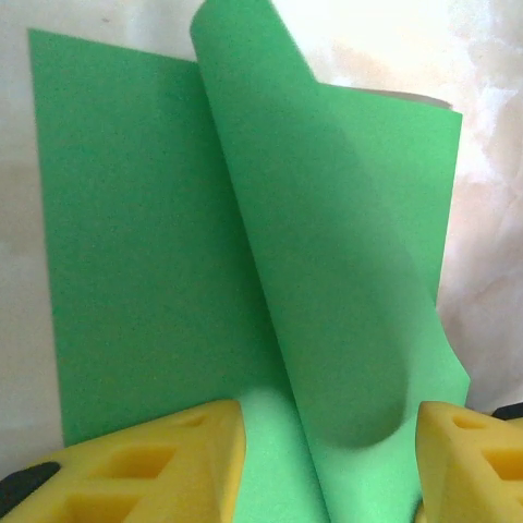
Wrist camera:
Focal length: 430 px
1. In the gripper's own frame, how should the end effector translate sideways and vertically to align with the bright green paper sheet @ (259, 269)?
left: 1.3cm / up: 3.4cm
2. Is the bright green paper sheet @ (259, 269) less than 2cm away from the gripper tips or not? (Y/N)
N
